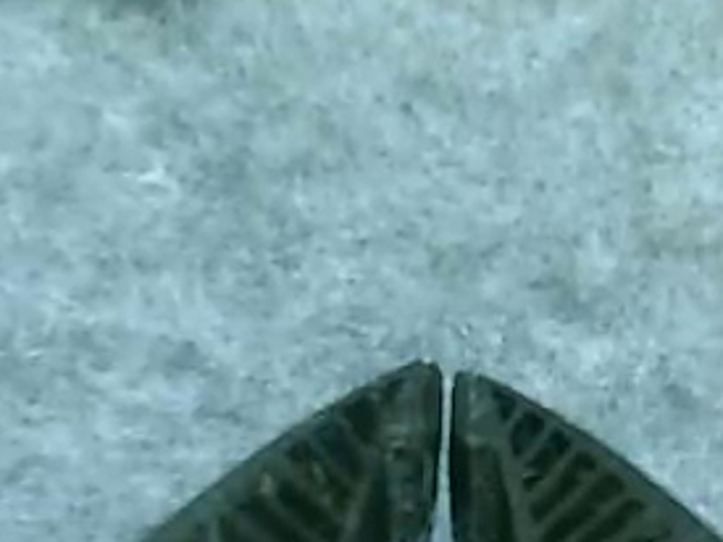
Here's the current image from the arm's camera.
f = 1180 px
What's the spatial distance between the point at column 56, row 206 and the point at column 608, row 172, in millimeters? approx 64 millimeters
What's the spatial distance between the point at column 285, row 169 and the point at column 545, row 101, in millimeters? approx 32 millimeters
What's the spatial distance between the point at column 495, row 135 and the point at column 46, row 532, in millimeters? approx 67 millimeters
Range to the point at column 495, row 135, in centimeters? Depth: 13.8 centimeters.
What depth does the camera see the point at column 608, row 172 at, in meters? That's 0.136 meters.
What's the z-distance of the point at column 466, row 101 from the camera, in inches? The depth is 5.5 inches.
